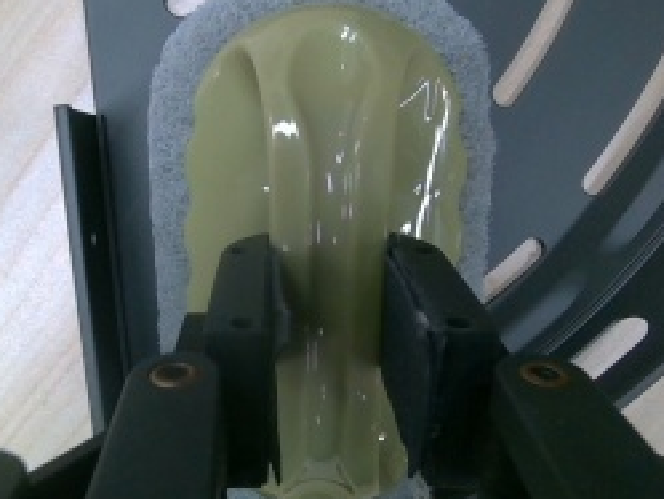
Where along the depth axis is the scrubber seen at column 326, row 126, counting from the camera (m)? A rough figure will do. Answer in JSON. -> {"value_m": 0.10}
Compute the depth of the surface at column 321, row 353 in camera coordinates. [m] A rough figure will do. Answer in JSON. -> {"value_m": 0.10}
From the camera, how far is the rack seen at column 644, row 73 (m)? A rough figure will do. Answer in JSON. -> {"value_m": 0.18}
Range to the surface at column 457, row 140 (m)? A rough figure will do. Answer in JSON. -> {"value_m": 0.12}
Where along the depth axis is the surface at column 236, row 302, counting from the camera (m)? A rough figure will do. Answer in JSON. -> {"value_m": 0.08}
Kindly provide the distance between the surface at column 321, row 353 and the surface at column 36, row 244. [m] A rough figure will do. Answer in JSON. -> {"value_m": 0.11}
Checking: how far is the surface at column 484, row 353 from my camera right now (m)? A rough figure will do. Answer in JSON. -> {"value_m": 0.08}
